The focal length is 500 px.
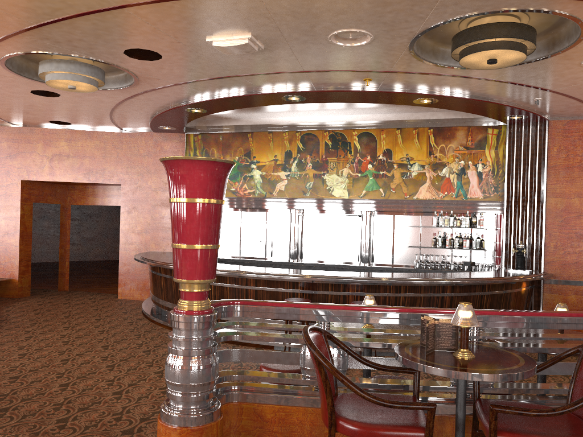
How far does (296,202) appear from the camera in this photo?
32.5ft

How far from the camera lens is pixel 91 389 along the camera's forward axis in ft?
16.6

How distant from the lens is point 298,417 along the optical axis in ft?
9.05

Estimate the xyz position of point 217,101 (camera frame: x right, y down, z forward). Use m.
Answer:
(-1.13, -1.89, 7.68)

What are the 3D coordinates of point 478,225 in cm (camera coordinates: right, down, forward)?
(338, -1, 914)

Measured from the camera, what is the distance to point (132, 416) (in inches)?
172

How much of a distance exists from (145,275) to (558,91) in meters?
8.18

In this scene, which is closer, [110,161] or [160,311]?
[160,311]

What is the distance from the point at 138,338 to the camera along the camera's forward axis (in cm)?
723

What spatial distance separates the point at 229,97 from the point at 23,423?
4.96m

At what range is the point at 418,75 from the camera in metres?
6.26

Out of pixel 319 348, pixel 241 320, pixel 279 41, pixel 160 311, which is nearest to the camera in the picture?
pixel 319 348

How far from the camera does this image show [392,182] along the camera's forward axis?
30.8ft

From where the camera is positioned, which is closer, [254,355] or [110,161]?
[254,355]

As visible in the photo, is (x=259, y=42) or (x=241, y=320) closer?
(x=259, y=42)

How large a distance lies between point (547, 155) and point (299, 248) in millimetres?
4699

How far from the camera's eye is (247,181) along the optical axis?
10.3 m

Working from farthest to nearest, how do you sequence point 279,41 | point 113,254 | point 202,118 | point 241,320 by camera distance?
point 113,254 → point 202,118 → point 241,320 → point 279,41

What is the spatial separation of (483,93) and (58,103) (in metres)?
6.72

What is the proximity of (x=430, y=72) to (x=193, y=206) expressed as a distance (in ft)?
15.1

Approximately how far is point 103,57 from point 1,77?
2.03 metres

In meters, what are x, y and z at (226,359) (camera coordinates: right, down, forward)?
(-0.37, 0.76, 2.87)

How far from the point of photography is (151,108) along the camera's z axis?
28.2 feet
